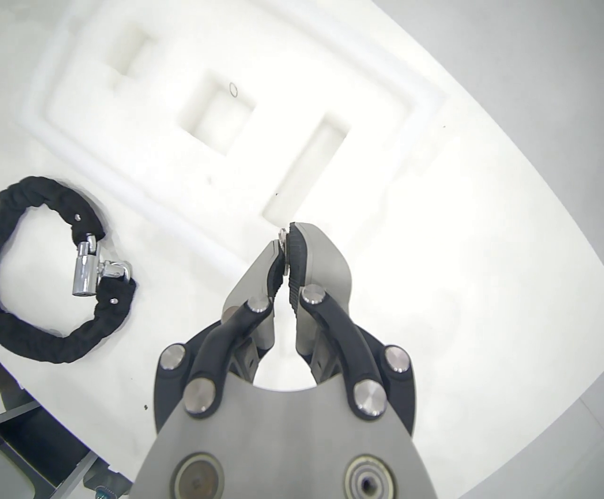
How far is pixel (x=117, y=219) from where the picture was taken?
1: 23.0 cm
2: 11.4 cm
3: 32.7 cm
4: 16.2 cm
1: 23.0 cm
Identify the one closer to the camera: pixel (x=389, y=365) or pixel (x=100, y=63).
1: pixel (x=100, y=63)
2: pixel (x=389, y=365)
2: pixel (x=389, y=365)
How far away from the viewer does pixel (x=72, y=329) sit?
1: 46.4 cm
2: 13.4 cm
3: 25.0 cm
3: 25.0 cm
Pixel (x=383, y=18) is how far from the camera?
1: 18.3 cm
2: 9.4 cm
1: 18.3 cm
